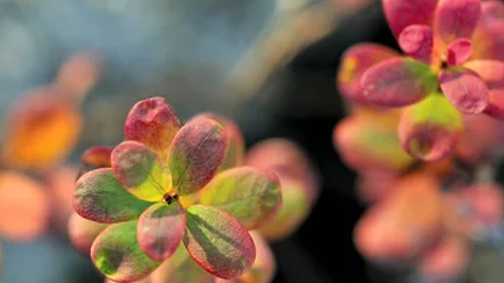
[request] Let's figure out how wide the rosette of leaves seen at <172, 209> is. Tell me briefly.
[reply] Around 2.9 centimetres, I'd say.
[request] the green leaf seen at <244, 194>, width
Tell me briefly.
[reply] The green leaf seen at <244, 194>: about 1.0 centimetres.
